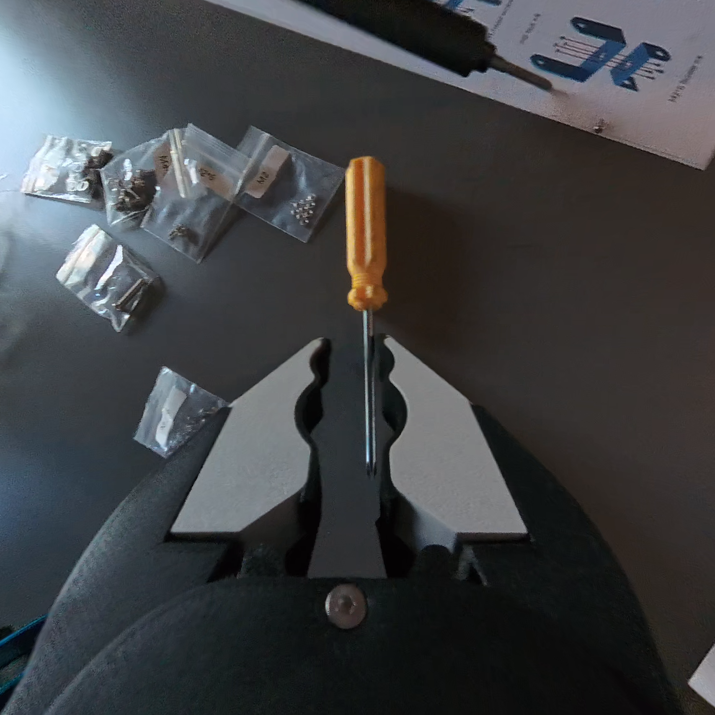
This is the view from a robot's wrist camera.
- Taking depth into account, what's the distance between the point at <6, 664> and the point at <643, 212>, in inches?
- Roughly 10.5 in in a straight line.
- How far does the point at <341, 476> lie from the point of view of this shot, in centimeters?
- 15.0 cm or so.
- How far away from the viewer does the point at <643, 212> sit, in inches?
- 5.6 in from the camera.
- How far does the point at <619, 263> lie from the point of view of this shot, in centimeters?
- 14.1 cm, roughly.
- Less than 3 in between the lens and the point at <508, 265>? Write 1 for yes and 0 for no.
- 0
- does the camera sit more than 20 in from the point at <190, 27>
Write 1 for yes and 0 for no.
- 0
